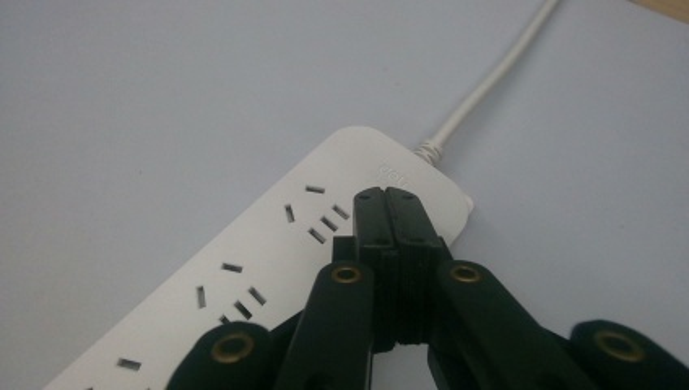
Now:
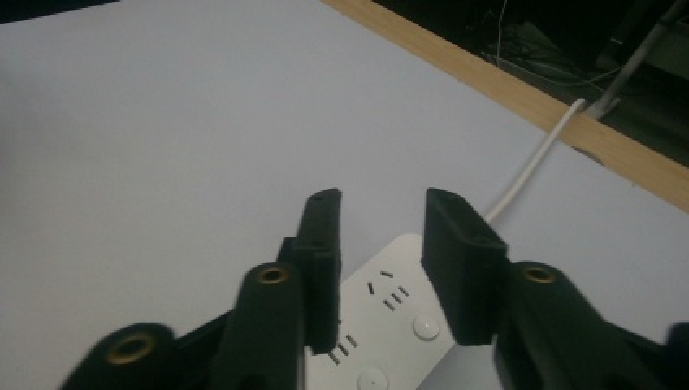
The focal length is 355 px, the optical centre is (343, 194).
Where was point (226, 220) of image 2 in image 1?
[108, 145]
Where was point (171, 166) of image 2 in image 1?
[33, 83]
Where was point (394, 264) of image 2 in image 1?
[326, 173]
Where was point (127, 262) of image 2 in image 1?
out of view
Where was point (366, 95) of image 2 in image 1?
out of view
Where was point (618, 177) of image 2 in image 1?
[667, 20]
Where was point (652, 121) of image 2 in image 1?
out of view
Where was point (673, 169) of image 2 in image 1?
out of view
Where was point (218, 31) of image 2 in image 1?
out of view
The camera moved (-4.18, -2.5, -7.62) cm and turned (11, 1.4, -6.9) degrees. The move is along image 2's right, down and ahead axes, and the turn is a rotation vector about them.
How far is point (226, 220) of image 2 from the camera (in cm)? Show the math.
Match in image 1: (108, 145)
Lens distortion: small
With the camera's turn undone = (108, 145) rotated by (-11, -1.4, 6.9) degrees = (103, 185)
Disparity in x = 103 - 226 = -123 px
Pixels from centre = 103 - 343 = -240 px
Depth = (focal length * move right - pixels from centre * move ahead) / disparity = (355 * (-4.18) - (-240) * (-7.62)) / (-123) = (-1483.9 - 1828.8) / (-123) = -3312.7 / (-123) = 26.9 cm
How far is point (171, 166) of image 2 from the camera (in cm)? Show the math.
Match in image 1: (33, 83)
Lens distortion: small
With the camera's turn undone = (33, 83) rotated by (-11, -1.4, 6.9) degrees = (45, 117)
Disparity in x = 45 - 171 = -126 px
Pixels from centre = 45 - 343 = -298 px
Depth = (focal length * move right - pixels from centre * move ahead) / disparity = (355 * (-4.18) - (-298) * (-7.62)) / (-126) = (-1483.9 - 2270.76) / (-126) = -3754.66 / (-126) = 29.8 cm
